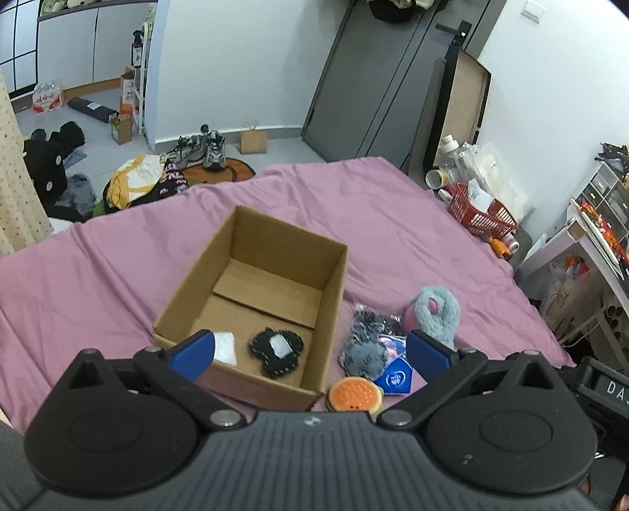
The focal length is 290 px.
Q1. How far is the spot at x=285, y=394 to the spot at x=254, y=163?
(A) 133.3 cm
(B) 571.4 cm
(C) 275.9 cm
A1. A

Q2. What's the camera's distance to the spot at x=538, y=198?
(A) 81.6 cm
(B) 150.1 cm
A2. A

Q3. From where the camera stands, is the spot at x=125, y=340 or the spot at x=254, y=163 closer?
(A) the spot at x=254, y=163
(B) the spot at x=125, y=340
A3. B

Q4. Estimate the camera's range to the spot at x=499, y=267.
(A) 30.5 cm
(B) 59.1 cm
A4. B

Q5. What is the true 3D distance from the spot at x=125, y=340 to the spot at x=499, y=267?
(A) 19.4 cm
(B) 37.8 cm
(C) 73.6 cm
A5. C

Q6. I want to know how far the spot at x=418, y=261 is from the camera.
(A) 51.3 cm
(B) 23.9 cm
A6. A

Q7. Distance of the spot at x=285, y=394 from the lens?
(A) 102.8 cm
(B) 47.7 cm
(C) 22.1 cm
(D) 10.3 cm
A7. C

